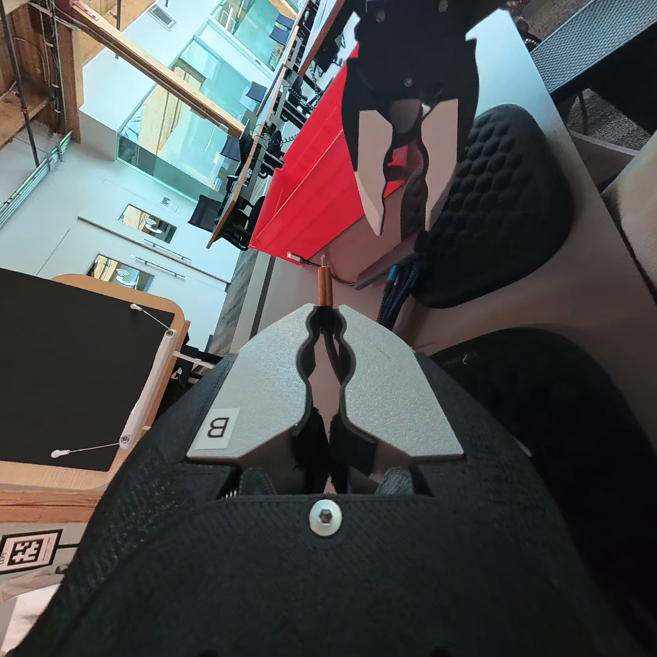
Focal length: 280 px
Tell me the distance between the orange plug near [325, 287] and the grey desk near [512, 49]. 355 mm
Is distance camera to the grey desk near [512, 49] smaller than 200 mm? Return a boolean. false
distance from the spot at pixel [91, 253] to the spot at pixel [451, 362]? 5564 mm
